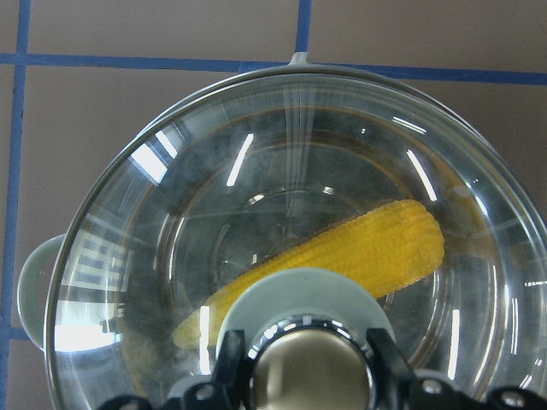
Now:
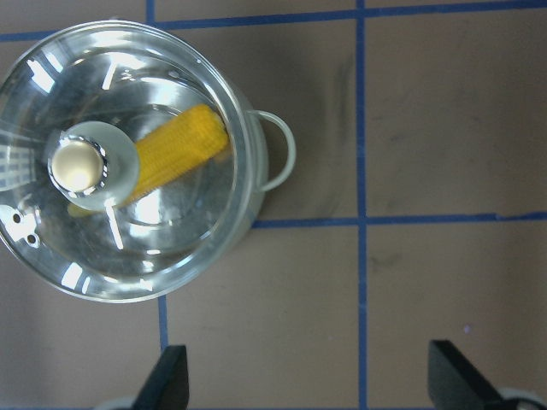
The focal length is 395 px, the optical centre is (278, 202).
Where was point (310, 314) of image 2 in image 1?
out of view
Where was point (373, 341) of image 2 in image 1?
out of view
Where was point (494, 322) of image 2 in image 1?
out of view
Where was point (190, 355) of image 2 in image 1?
out of view
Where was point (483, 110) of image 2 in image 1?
out of view
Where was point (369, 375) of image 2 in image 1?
out of view
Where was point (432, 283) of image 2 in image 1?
out of view
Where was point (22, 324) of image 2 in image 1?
out of view
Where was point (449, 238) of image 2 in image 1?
out of view
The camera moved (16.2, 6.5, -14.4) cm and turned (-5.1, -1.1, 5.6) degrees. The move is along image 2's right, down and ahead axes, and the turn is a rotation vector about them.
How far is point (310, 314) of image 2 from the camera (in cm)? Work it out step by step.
Match in image 1: out of view, so can't triangulate
Estimated depth ≈ 47.5 cm
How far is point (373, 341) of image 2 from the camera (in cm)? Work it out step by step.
Match in image 1: out of view, so can't triangulate
Estimated depth ≈ 47.3 cm
